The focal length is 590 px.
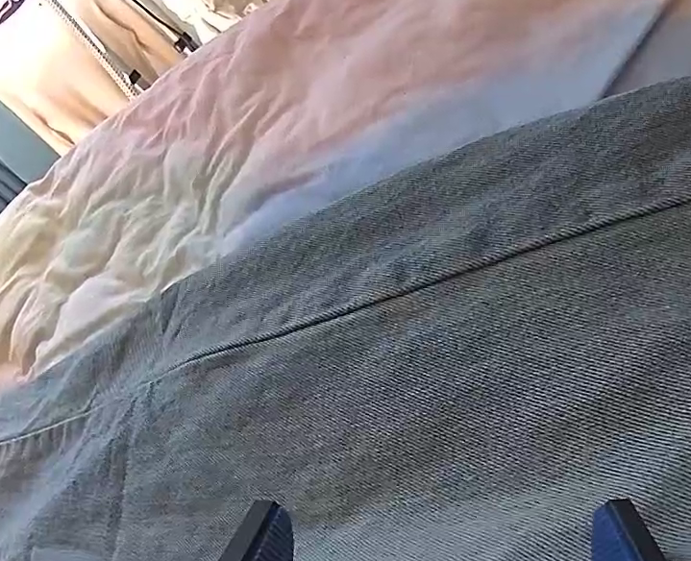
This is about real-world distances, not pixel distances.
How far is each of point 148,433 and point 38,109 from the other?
126.9cm

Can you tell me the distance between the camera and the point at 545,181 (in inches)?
7.63

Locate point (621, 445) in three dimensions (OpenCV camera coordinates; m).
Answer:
(0.069, 0.041, 0.132)

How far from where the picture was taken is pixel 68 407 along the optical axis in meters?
0.320

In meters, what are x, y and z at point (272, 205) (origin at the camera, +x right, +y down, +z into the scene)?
(-0.042, -0.043, 0.335)

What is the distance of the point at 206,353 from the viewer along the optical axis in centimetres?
25.9

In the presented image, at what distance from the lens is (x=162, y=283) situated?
0.373 meters

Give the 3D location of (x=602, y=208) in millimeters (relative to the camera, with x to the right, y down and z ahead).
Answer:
(81, -25, 176)

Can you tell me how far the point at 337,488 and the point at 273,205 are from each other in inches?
7.62

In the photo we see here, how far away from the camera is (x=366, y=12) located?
15.86 inches

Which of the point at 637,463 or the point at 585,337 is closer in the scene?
the point at 637,463

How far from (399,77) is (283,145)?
0.278 feet

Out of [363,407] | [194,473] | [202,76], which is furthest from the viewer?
[202,76]

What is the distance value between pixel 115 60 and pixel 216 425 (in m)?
1.285

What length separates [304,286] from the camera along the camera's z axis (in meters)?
0.242

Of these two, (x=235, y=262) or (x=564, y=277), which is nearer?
(x=564, y=277)

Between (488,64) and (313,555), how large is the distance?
24.5 centimetres

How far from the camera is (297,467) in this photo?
0.637ft

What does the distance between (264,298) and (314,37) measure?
259 mm

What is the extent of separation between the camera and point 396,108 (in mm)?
312

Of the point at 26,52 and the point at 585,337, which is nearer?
the point at 585,337

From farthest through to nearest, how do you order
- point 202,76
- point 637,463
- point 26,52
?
point 26,52
point 202,76
point 637,463

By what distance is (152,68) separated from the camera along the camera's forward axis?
134.8cm
